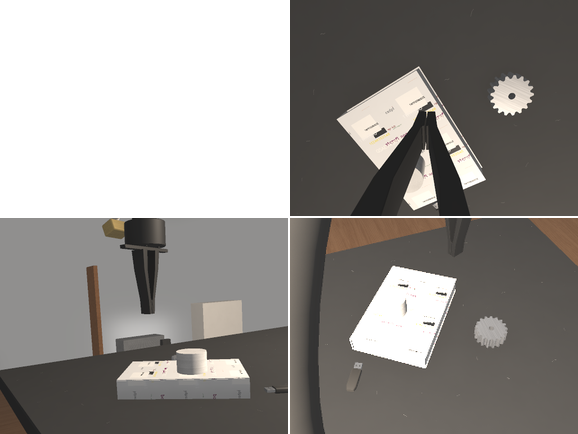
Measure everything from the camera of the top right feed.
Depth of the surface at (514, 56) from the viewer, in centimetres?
25
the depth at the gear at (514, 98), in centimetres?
25
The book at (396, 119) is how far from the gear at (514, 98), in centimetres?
15
